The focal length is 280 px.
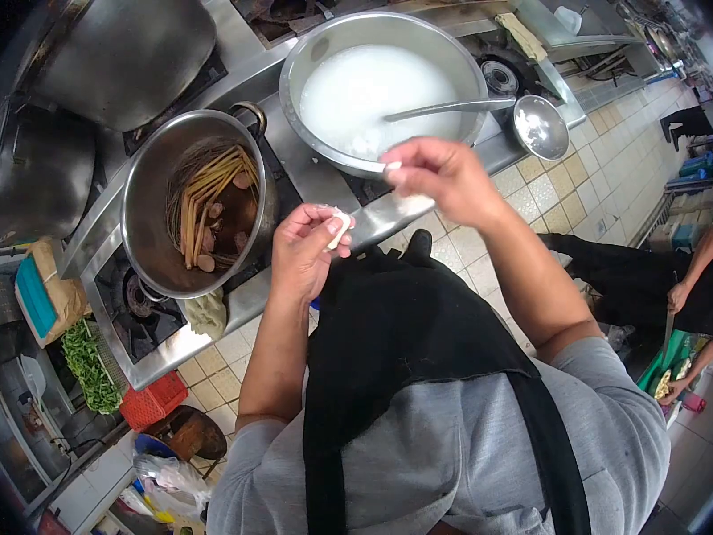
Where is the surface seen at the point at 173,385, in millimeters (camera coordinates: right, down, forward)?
(-1167, 739, 1334)

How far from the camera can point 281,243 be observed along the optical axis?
0.317 m

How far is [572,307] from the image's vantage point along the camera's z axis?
0.257 m

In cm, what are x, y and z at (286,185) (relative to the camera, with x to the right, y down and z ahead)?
(-14.9, -17.3, 55.2)

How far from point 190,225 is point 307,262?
0.359 m

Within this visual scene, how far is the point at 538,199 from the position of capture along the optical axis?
1309 millimetres

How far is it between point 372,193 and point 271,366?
15.23 inches

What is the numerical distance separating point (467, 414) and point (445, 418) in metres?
0.019

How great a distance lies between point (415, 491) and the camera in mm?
128

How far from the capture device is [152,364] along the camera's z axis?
58.6 cm

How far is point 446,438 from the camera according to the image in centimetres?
15.3

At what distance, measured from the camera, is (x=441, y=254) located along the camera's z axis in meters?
1.356

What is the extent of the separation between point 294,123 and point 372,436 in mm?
409

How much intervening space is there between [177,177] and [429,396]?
1.963 feet

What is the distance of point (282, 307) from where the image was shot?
32.8 cm

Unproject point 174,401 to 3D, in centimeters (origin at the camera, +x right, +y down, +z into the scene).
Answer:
(-115.2, 83.4, 129.0)

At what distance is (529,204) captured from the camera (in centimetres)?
131.9
